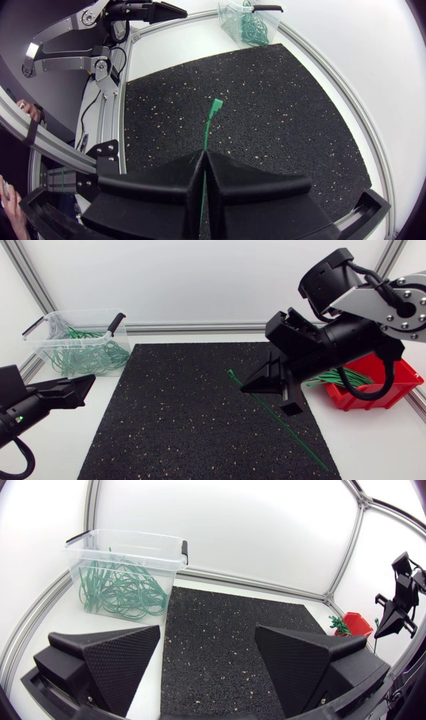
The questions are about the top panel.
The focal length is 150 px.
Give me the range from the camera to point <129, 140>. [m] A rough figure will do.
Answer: 0.34
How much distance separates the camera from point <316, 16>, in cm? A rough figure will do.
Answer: 37
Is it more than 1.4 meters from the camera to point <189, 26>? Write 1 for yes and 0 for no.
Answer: 0
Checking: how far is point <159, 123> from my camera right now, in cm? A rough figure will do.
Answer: 36
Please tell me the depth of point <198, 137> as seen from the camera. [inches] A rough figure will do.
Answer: 13
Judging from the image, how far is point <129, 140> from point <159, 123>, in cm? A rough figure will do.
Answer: 9
